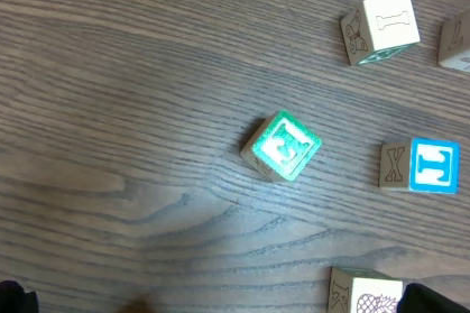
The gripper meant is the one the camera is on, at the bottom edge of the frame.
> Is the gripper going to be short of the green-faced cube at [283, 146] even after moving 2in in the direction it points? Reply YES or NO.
YES
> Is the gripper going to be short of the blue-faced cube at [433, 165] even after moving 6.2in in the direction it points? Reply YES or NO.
NO
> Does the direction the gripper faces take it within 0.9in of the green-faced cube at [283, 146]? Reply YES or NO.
NO
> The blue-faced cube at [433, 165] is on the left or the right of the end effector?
right
